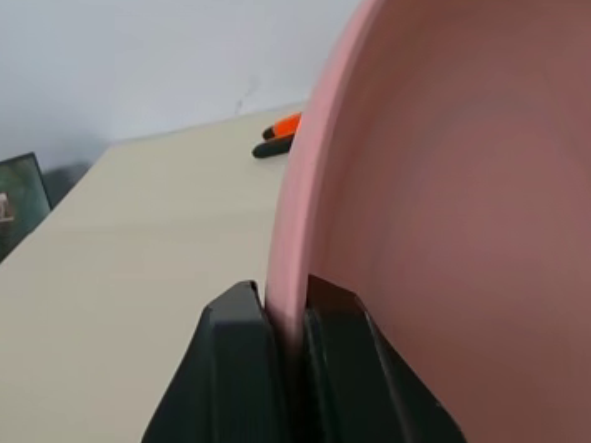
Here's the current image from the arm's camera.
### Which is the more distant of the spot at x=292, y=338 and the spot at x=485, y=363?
the spot at x=485, y=363

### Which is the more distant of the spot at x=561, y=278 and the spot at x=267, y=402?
the spot at x=561, y=278

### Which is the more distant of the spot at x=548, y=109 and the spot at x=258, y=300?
the spot at x=548, y=109

